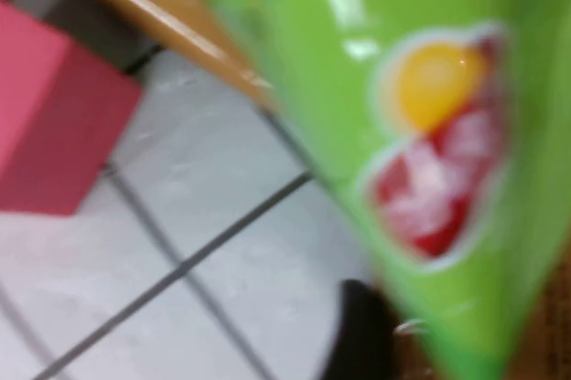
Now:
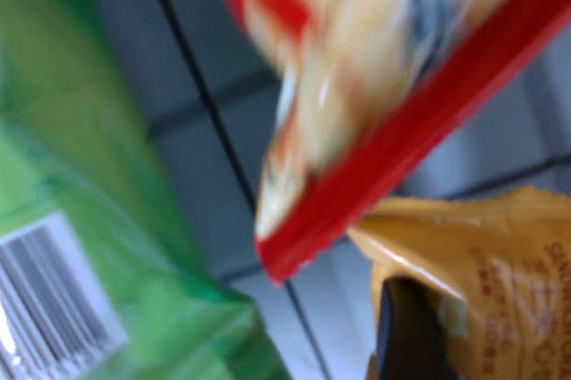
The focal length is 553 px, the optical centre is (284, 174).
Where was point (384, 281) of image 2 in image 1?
on the gripper
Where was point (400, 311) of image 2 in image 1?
on the gripper
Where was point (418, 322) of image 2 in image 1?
on the gripper
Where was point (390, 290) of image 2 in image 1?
on the gripper
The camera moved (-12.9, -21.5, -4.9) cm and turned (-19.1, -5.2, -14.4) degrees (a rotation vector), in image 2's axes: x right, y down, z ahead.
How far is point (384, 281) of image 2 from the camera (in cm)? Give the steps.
In image 1: it moves with the camera, so can't triangulate
Depth ≈ 11.4 cm
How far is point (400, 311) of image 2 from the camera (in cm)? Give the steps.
In image 1: it moves with the camera, so can't triangulate
Depth ≈ 9.9 cm
